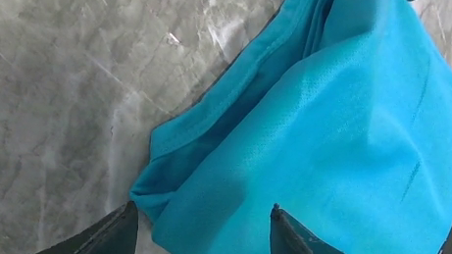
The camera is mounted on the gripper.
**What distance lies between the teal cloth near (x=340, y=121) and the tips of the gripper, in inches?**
3.5 inches

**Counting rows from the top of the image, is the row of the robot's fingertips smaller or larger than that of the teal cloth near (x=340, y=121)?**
larger

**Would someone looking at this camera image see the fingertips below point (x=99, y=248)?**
no

